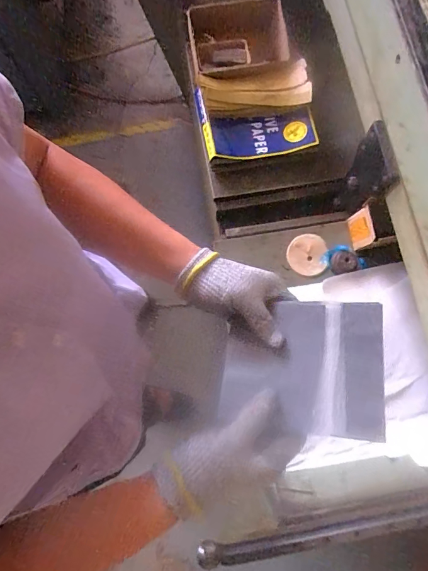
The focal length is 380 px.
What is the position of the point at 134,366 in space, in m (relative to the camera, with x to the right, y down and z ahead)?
(-0.107, 0.109, 0.508)

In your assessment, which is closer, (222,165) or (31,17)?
(222,165)

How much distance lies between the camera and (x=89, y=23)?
161.3cm

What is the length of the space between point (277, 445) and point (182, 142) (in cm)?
150.2

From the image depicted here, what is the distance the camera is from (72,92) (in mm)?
1718

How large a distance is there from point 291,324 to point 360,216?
0.637 m

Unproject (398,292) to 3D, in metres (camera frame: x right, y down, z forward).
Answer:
(0.443, 0.016, 0.905)

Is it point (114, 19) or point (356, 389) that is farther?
point (114, 19)

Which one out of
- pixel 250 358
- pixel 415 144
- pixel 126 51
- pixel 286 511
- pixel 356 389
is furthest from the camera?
pixel 126 51

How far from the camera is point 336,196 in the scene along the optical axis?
38.94 inches

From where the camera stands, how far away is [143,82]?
1.695 meters

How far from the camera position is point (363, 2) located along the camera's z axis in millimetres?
790

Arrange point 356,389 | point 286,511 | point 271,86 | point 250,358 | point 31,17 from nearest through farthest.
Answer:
point 356,389
point 250,358
point 286,511
point 271,86
point 31,17

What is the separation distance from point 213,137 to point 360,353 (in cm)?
81.9

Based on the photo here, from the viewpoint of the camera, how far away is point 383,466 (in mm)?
803

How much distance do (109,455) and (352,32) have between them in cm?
99.5

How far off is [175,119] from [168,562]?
5.778ft

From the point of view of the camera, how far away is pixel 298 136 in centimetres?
100.5

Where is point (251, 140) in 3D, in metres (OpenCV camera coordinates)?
(0.103, -0.398, 1.036)

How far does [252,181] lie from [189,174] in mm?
683

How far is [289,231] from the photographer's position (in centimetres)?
98.9

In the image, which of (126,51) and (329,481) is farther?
(126,51)

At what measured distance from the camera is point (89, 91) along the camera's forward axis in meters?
1.717
